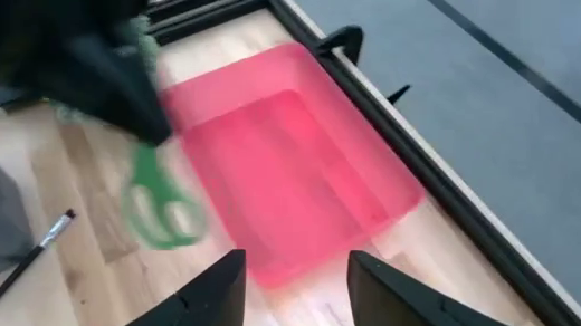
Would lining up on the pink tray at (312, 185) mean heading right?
Yep.
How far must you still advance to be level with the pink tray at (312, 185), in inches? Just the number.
12.4
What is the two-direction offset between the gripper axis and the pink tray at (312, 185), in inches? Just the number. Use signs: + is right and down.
1.8, 3.0
